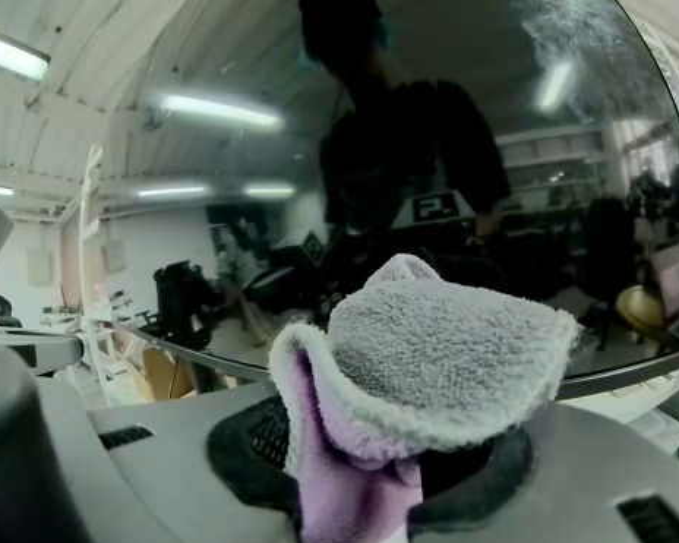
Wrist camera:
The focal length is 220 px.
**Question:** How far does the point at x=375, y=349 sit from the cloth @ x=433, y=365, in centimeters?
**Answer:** I get 1.7 centimeters.

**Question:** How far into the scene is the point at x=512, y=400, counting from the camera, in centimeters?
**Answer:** The depth is 4.1 centimeters.

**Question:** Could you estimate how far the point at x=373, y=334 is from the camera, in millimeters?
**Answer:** About 65 millimeters from the camera.

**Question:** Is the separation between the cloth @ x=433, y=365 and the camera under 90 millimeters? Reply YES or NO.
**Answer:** YES

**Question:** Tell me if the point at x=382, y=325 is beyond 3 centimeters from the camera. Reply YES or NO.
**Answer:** YES

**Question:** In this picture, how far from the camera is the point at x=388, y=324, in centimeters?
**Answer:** 6.4 centimeters or so.

